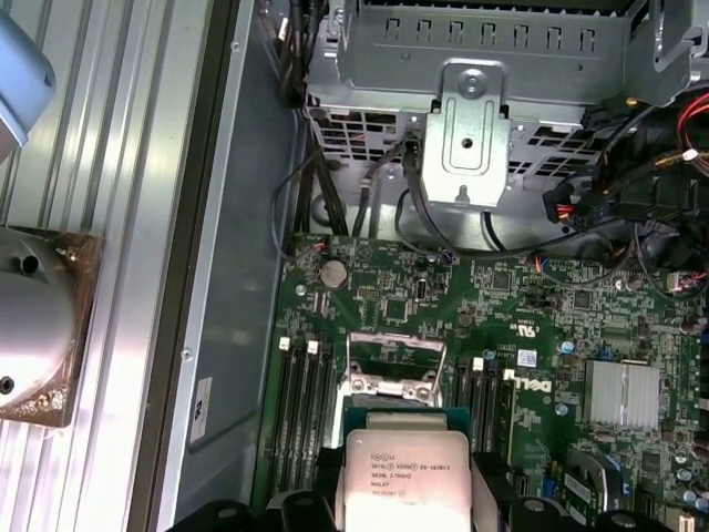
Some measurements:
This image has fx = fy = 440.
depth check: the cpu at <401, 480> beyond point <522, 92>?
No.
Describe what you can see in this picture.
The view looks down into an open metal computer case with a green Dell circuit board, memory slots, cables and a metal bracket. A square metal-topped processor is near the bottom, close to the dark gripper parts at the edge. To the left of the case is a ridged silver surface with part of a grey rounded device on it.
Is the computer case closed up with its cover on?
No, the case is open and its insides are showing.
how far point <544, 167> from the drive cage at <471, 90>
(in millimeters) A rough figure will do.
Approx. 98 millimetres.
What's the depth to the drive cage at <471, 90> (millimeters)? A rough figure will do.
Approx. 254 millimetres.
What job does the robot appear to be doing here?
Installing or removing a computer processor
